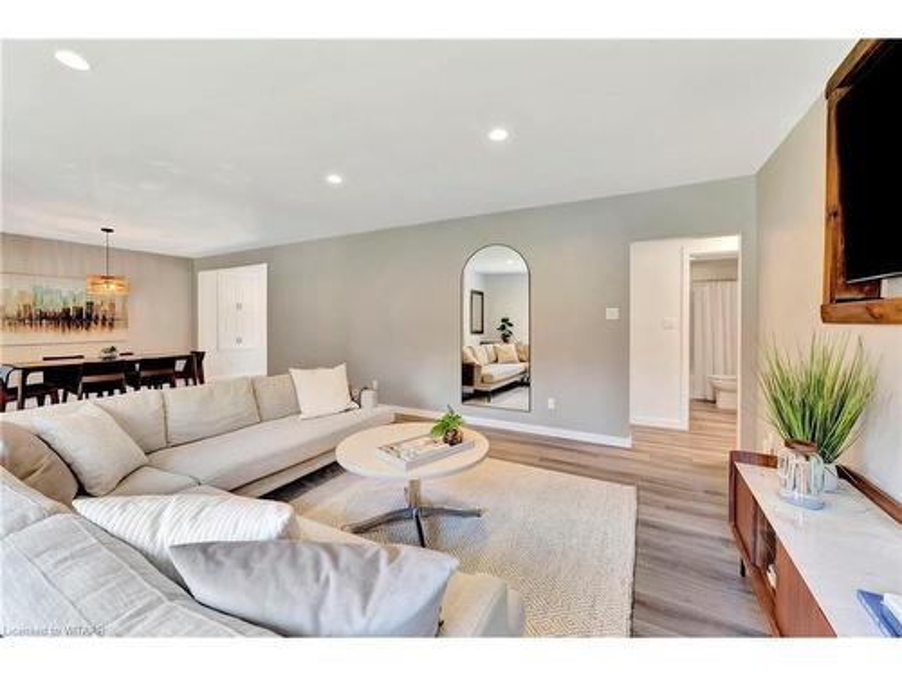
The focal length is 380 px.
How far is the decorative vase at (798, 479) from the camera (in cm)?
141.7
